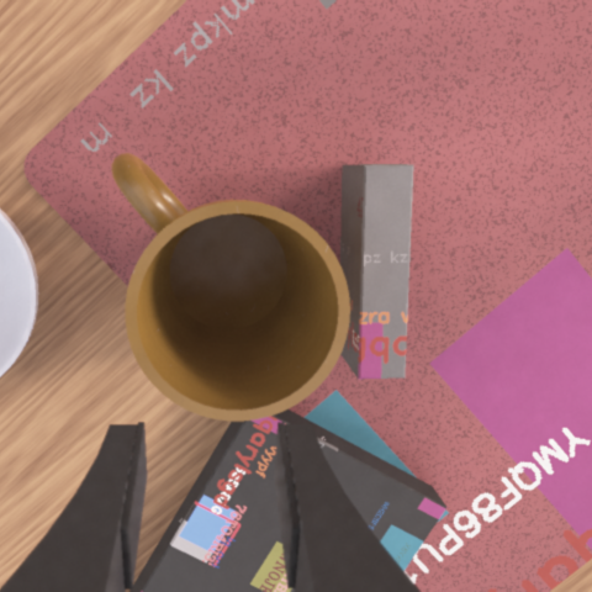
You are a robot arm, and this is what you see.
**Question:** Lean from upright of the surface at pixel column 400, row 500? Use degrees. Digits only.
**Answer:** 90

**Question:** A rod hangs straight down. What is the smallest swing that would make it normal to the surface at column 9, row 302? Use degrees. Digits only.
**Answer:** 43

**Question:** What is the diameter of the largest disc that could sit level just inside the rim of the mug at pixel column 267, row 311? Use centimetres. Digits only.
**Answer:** 6.5

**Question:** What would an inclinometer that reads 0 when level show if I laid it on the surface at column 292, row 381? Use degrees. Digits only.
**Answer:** 88

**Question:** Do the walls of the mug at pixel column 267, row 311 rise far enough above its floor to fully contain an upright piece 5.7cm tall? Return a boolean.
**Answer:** true

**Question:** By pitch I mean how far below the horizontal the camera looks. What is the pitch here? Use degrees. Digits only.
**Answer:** 76

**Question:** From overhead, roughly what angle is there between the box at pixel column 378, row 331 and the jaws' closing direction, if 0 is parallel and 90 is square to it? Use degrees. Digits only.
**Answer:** 89

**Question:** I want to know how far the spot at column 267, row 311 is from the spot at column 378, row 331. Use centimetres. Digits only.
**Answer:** 5.6

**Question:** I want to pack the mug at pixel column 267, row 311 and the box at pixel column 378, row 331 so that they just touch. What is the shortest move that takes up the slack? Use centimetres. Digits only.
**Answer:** 1.6

